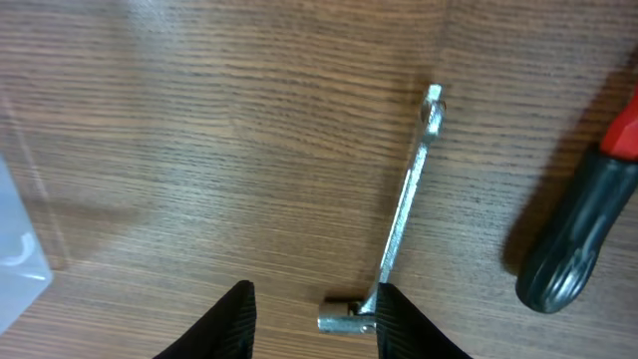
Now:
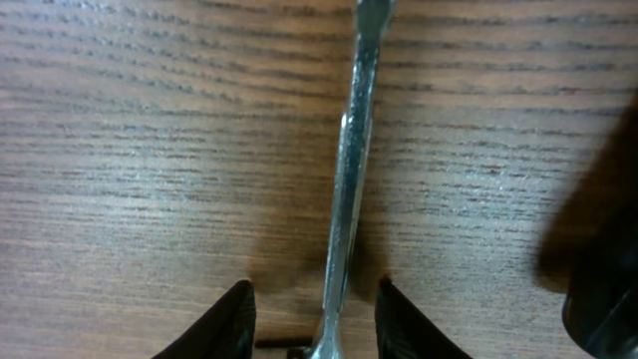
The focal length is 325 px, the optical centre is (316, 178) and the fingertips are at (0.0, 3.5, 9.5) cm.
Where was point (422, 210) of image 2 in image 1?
[438, 218]
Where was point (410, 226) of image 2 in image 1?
[431, 227]
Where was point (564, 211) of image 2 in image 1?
[515, 225]
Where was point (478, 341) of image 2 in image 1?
[468, 308]
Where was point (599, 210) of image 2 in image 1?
[534, 226]
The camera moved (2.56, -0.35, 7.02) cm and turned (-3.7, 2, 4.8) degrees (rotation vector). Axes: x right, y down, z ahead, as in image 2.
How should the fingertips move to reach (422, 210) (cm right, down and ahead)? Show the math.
Same point in image 1: (438, 218)
Lens distortion: small
Without the rotation = (438, 218) rotated by (3.7, -2, -4.8) degrees = (427, 187)
Parallax in y = 187 − 210 = -23 px
Pixels from centre = 187 − 178 = 9 px
Depth = (focal length × move down − pixels from centre × move ahead) ÷ parallax = (325 × (-0.35) − 9 × 7.02) ÷ (-23) = (-113.75 − 63.18) ÷ (-23) = -176.93 ÷ (-23) = 7.7 cm
Right of the camera = (x − centre x) × depth ÷ focal length = (422 − 316) × 7.7 ÷ 325 = 2.5 cm
Down from the camera = (y − centre y) × depth ÷ focal length = (210 − 178) × 7.7 ÷ 325 = 0.8 cm
From the fingertips = (right, down, depth) − fingertips = (2.5, 0.8, 7.7) − (0.0, 3.5, 9.5) = (2.5, -2.7, -1.8) cm
Would the fingertips close on that exact spot? no
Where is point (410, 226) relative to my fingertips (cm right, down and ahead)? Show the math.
Same point in image 1: (431, 227)
Lens distortion: small
Without the rotation = (431, 227) rotated by (3.7, -2, -4.8) degrees = (420, 196)
Parallax in y = 196 − 226 = -30 px
Pixels from centre = 196 − 178 = 18 px
Depth = (focal length × move down − pixels from centre × move ahead) ÷ parallax = (325 × (-0.35) − 18 × 7.02) ÷ (-30) = (-113.75 − 126.36) ÷ (-30) = -240.11 ÷ (-30) = 8.0 cm
Right of the camera = (x − centre x) × depth ÷ focal length = (410 − 316) × 8.0 ÷ 325 = 2.3 cm
Down from the camera = (y − centre y) × depth ÷ focal length = (226 − 178) × 8.0 ÷ 325 = 1.2 cm
From the fingertips = (right, down, depth) − fingertips = (2.3, 1.2, 8.0) − (0.0, 3.5, 9.5) = (2.3, -2.3, -1.5) cm
Would the fingertips close on that exact spot? no
